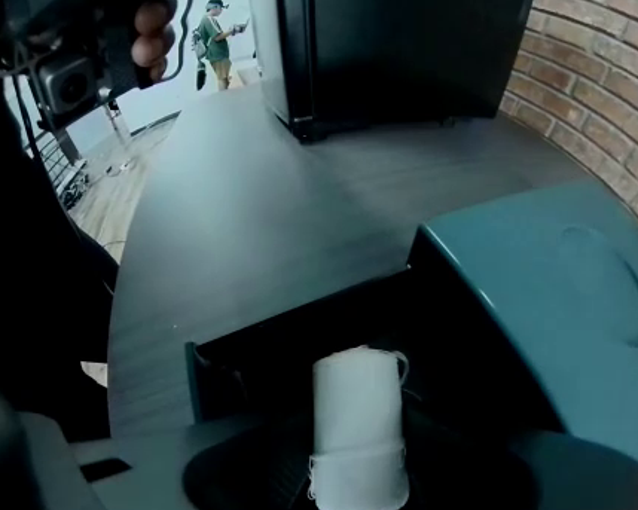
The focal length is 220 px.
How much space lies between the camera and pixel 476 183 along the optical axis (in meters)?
0.24

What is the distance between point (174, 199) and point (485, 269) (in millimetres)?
332

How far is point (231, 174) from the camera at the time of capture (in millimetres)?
290

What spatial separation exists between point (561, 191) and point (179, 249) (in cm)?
33.8

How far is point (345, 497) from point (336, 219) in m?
0.20

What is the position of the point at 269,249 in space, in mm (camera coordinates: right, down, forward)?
(-43, -5, 198)

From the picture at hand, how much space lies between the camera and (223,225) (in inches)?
8.93

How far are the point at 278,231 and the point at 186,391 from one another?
0.488 feet

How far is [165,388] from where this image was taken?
0.434ft

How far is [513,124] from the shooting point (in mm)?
401

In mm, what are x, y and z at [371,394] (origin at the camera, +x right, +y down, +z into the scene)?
(21, 60, 83)

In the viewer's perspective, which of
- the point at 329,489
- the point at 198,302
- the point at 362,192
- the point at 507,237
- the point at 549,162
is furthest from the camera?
the point at 549,162

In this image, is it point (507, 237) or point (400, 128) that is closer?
point (507, 237)

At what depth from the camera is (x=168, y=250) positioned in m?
0.22

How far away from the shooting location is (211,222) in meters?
0.23

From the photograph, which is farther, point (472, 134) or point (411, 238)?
point (472, 134)

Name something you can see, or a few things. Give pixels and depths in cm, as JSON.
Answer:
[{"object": "small white cylinder", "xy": [360, 412], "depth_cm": 8.0}, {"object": "teal box", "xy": [567, 301], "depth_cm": 6.1}]

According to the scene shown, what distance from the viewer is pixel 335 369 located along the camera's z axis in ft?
0.29
